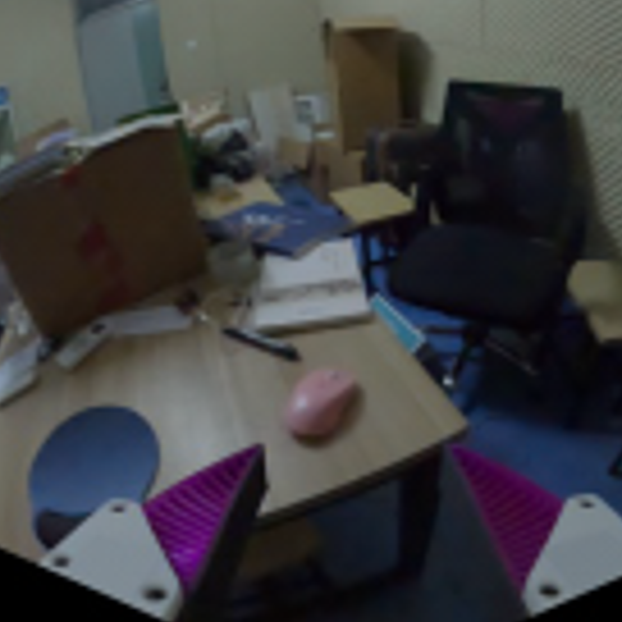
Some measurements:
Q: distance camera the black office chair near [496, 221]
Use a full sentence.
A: The distance between the lens and the black office chair near [496, 221] is 1313 mm.
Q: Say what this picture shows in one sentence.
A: A gripper with purple ribbed fingers is held in front of a wooden desk with a pink mouse on it, in a cluttered room.
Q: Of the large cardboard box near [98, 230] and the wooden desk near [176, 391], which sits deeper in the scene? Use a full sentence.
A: In this photo, of the large cardboard box near [98, 230] and the wooden desk near [176, 391], the more distant one is the large cardboard box.
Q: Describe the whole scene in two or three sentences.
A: A light wooden desk holds a pink mouse, a dark pen, a white box or book, a dark rounded pad and a cardboard box with red markings. Behind it are a black office chair, more cardboard boxes and piles of clutter, over a blue floor. Two purple ribbed gripper fingers reach in from the bottom of the view.
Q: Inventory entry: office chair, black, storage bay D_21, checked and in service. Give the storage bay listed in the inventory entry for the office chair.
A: D_21
